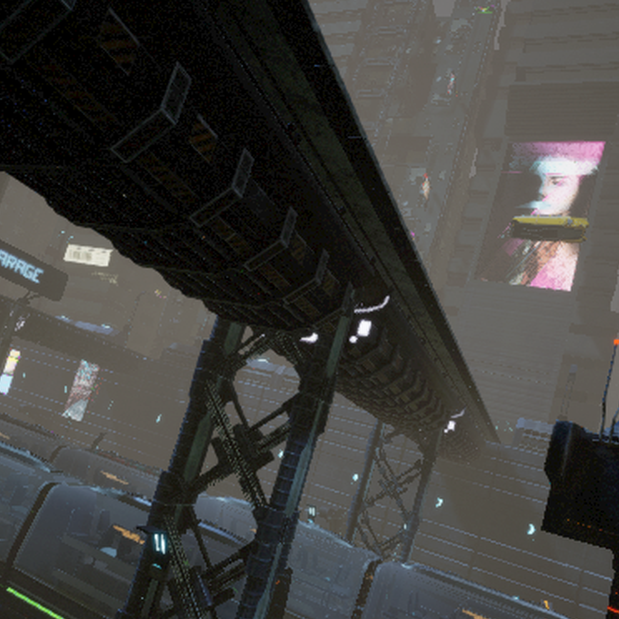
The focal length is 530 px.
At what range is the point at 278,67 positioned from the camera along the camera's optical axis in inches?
261

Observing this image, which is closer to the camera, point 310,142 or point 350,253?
point 310,142

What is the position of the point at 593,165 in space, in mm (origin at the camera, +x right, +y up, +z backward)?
(33658, 16597, -66536)

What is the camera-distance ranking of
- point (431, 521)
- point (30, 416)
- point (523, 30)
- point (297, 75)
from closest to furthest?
point (297, 75) < point (431, 521) < point (30, 416) < point (523, 30)

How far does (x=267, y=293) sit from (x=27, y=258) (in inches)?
1206

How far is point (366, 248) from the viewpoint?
1081 cm

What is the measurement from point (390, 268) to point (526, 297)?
1584 inches

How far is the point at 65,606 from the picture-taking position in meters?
14.2

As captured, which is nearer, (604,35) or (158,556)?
(158,556)

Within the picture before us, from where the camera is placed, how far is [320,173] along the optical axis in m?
8.62

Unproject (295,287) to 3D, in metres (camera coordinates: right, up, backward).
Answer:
(-0.24, 0.32, -8.86)

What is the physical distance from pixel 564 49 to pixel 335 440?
41260 millimetres

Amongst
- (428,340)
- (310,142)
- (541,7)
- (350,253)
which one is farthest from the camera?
(541,7)

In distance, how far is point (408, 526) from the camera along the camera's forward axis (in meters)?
21.4

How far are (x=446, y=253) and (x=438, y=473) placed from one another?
3722cm

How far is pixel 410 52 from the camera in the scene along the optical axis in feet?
211

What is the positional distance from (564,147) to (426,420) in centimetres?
6074

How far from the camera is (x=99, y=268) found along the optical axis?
70468mm

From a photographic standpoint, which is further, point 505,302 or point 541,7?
point 541,7

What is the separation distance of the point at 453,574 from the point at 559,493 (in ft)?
41.6

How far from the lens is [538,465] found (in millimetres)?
32439

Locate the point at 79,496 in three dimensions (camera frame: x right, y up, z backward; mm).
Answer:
(-7771, -6336, -17157)

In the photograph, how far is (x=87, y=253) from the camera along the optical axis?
234 feet
